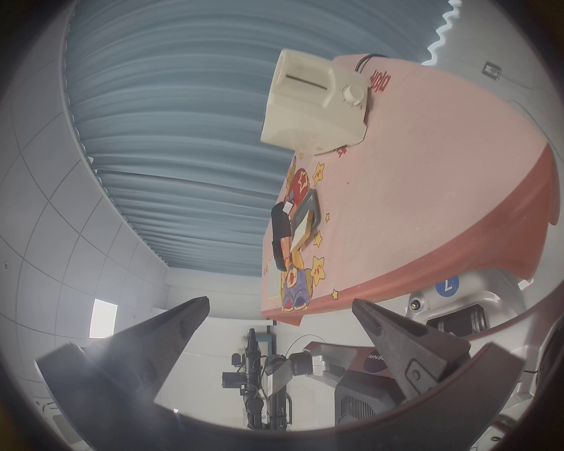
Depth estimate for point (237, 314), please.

~326 centimeters

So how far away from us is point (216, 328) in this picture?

~307 centimeters

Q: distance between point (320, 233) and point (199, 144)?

~120 centimeters

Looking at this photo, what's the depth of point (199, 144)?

~102 centimeters

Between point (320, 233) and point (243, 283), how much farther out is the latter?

~331 centimeters

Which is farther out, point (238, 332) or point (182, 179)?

point (238, 332)

